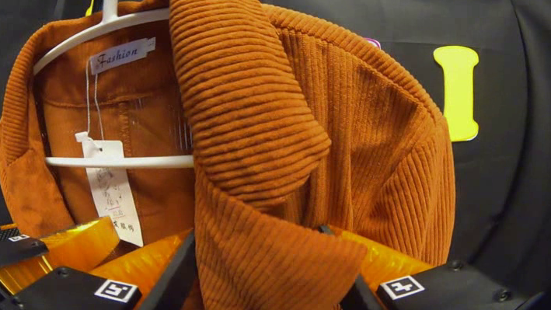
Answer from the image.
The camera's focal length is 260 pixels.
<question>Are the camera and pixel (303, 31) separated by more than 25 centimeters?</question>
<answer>no</answer>
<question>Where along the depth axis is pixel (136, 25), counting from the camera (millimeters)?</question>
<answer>The z-distance from the camera to pixel (136, 25) is 124 millimeters.</answer>
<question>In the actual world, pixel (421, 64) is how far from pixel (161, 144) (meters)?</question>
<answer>As the crow flies, pixel (421, 64) to pixel (161, 144) is 0.697 meters.</answer>
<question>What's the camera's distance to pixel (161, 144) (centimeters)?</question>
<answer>In camera coordinates, pixel (161, 144) has a depth of 15.0 centimeters.</answer>
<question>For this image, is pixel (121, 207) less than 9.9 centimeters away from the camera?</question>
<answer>no</answer>
